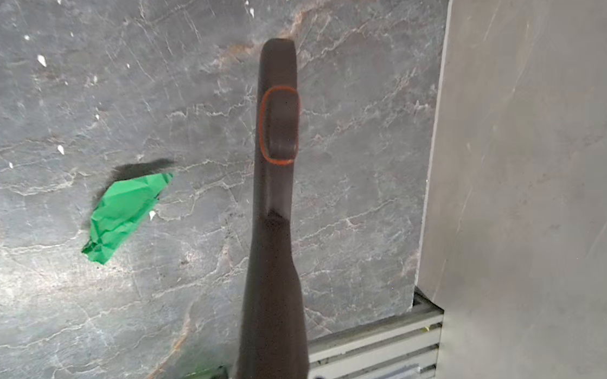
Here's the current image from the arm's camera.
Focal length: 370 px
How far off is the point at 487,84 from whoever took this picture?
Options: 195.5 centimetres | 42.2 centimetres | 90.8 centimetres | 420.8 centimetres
42.2 centimetres

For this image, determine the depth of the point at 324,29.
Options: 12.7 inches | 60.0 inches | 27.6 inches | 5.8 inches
12.7 inches

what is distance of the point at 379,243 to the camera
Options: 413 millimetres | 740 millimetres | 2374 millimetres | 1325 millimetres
413 millimetres

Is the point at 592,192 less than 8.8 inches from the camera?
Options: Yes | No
No

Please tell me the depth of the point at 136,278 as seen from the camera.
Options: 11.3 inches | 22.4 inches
11.3 inches

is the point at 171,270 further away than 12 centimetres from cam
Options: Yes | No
Yes

